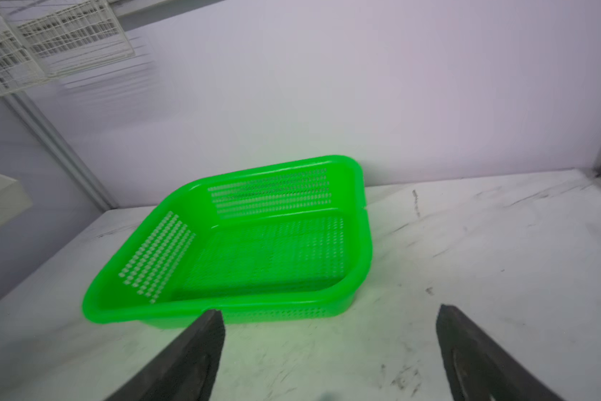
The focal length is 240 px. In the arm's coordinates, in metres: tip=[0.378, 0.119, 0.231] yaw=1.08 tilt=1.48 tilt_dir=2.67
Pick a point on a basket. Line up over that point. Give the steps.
Basket: pixel (248, 264)
Going straight down, the gripper lands: below the picture
Offset right in the picture ≈ -0.180 m
Offset up in the picture ≈ 0.226 m
Picture right, in the arm's axes = (cos(yaw), sin(yaw)) = (cos(1.08), sin(1.08)) = (0.471, 0.882)
Picture up, in the arm's axes = (-sin(yaw), cos(yaw)) = (-0.882, 0.471)
Move = offset right × picture right + offset up × picture up = -0.180 × (0.471, 0.882) + 0.226 × (-0.882, 0.471) = (-0.284, -0.052) m
Goal = tip + move = (0.378, 0.119) + (-0.284, -0.052) = (0.094, 0.067) m
Length of the move = √((-0.284)² + (-0.052)²) = 0.289 m
Already lined up (within 0.02 m)? 0.289 ≥ 0.02, so no
